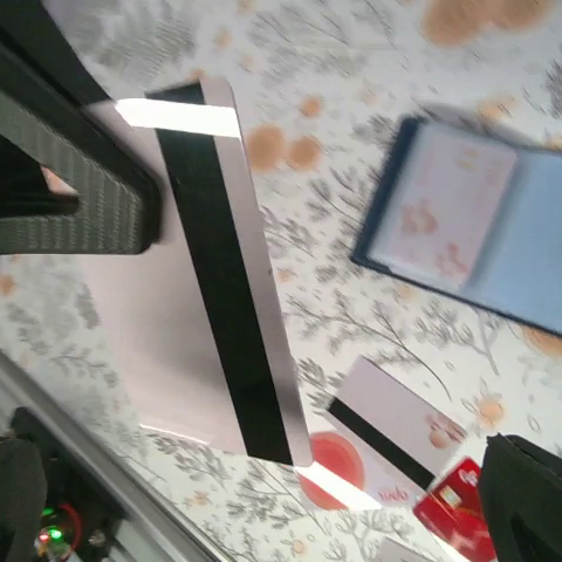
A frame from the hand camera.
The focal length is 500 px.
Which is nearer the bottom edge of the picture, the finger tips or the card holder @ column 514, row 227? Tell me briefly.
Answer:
The finger tips are closer to the bottom edge than the card holder @ column 514, row 227.
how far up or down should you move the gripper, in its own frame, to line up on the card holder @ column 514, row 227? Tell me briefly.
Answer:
You'd move 2.8 centimeters down.
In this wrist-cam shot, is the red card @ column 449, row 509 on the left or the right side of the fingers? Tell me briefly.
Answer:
Right!
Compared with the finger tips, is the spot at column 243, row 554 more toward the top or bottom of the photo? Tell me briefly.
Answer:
The spot at column 243, row 554 is closer to the bottom edge than the finger tips.
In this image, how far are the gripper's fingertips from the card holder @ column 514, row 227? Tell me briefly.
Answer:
It's 27.1 centimeters.
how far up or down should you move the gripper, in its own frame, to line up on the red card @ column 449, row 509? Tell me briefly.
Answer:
19.1 centimeters down.
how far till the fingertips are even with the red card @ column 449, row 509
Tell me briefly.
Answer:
I'd say 15.5 centimeters.
